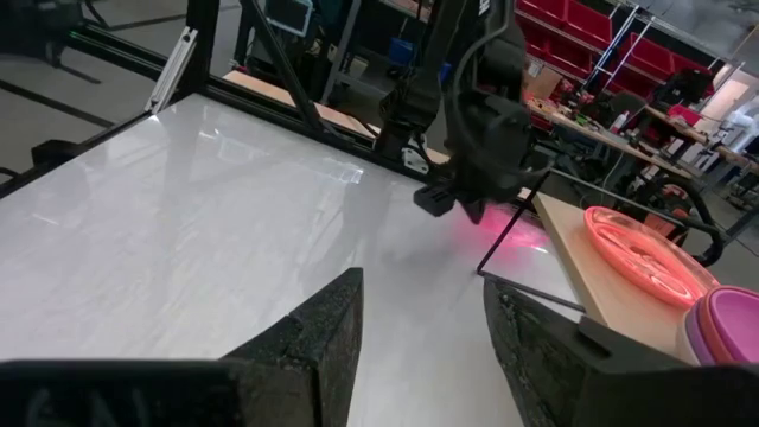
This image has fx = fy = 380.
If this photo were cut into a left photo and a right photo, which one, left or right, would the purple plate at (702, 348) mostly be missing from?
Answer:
left
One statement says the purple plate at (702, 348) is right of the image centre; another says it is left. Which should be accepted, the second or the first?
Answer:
the first
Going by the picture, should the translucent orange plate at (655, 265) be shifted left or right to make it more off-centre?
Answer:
right
